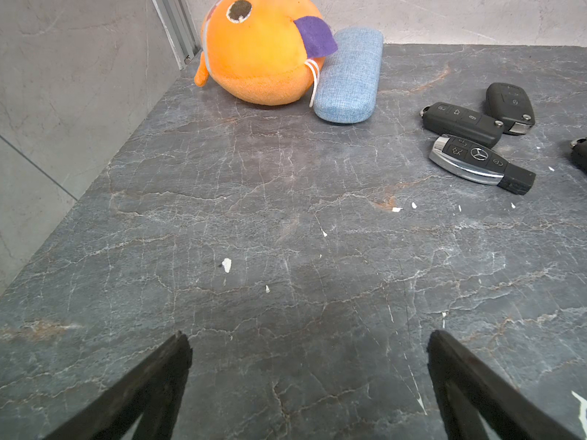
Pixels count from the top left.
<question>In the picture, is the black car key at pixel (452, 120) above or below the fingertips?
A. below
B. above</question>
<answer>B.</answer>
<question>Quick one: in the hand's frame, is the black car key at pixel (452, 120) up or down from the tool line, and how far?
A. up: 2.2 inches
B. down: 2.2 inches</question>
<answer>A.</answer>
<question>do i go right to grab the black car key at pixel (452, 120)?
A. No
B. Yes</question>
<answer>B.</answer>
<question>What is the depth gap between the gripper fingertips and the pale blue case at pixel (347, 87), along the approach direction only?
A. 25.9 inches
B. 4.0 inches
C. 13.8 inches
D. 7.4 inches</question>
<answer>D.</answer>
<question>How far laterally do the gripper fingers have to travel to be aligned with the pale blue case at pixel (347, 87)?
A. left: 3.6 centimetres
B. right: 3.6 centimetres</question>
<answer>B.</answer>
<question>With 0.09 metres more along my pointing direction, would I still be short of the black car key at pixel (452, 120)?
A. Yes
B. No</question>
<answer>A.</answer>
